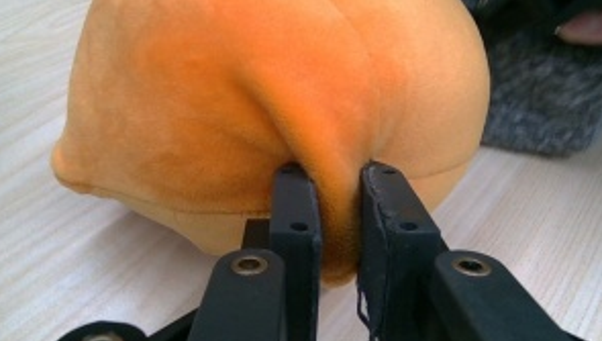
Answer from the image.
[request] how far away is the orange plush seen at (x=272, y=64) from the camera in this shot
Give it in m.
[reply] 0.090m.
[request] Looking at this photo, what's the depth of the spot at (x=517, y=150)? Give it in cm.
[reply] 22.8cm.
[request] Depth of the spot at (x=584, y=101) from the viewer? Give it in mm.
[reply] 199mm.
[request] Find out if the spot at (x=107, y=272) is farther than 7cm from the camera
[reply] Yes.
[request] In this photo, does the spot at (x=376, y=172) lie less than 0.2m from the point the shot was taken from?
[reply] Yes.
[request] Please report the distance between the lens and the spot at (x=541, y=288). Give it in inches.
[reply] 6.9in.
